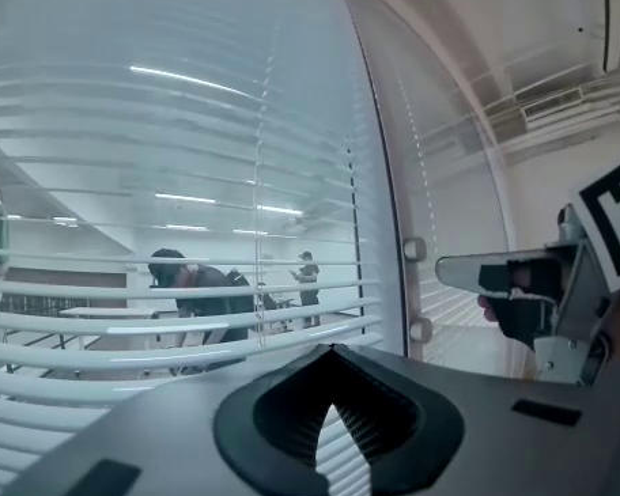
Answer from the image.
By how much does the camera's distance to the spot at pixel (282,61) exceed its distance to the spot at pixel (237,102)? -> That's about 2.5 cm.
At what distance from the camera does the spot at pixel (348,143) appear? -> That's 22.2 cm.
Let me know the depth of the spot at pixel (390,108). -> The depth is 26.7 cm.
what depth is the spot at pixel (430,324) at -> It's about 20.5 cm away.
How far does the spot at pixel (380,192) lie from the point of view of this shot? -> Approximately 22.9 cm.
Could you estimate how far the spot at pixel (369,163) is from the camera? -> I'd estimate 23.1 cm.
